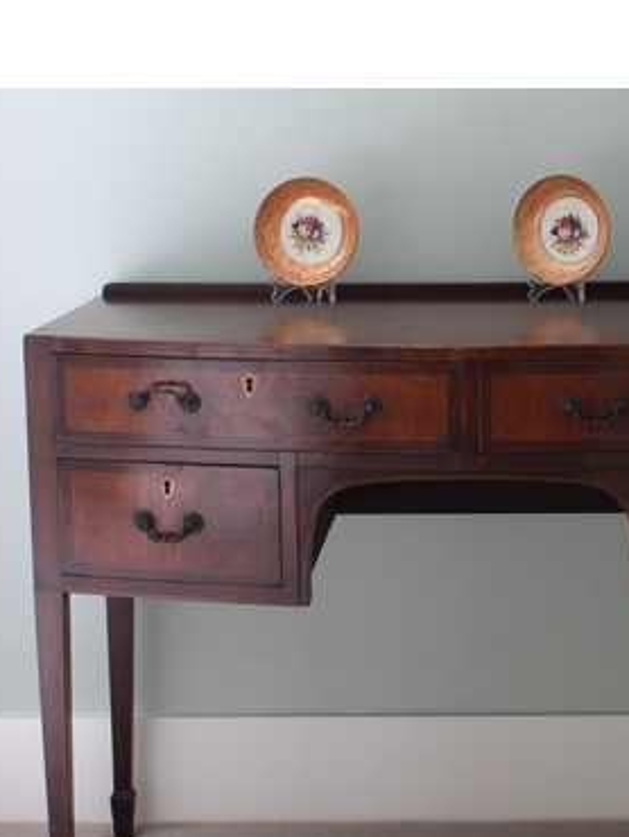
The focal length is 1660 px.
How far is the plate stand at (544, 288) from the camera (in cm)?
252.7
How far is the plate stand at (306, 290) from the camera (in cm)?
252.5
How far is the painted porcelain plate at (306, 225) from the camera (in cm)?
245.5
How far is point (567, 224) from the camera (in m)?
2.459
